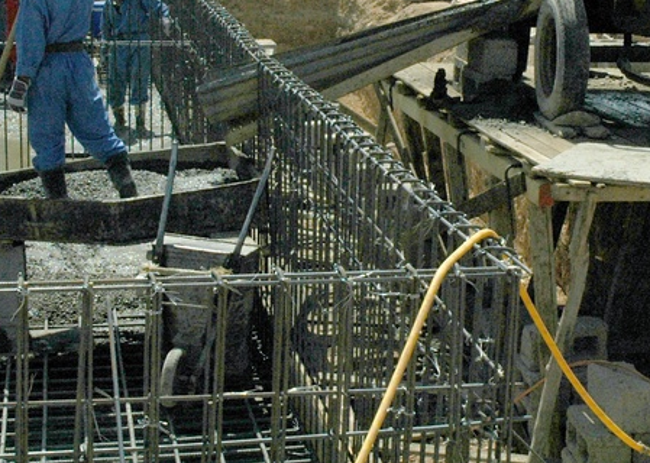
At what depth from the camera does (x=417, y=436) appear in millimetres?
4718

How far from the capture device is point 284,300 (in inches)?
172

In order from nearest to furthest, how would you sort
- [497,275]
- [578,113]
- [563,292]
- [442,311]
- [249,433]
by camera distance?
[497,275] → [442,311] → [249,433] → [578,113] → [563,292]

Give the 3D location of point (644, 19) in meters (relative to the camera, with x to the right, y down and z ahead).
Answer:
(1.96, -1.30, 8.30)

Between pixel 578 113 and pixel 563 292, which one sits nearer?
pixel 578 113

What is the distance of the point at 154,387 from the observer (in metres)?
4.13

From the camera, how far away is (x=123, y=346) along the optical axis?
24.9 feet

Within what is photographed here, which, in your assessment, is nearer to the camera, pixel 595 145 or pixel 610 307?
pixel 595 145

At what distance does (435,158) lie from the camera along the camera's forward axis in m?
11.6

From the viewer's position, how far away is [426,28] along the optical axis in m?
8.56

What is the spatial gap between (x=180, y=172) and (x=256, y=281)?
13.7 ft

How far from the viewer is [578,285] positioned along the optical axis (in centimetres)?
741

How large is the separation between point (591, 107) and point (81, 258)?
346 centimetres

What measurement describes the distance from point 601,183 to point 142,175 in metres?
2.95

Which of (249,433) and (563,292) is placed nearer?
(249,433)

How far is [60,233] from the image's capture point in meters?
7.04

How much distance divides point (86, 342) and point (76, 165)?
13.8 feet

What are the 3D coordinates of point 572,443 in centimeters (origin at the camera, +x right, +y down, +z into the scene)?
(134, 114, 744)

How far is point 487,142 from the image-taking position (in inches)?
321

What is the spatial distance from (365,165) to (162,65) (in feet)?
24.3

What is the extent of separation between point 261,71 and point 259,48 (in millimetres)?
656

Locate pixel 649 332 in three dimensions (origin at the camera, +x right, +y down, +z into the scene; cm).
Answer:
(218, 68, 921)

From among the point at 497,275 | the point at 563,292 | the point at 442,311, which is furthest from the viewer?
the point at 563,292
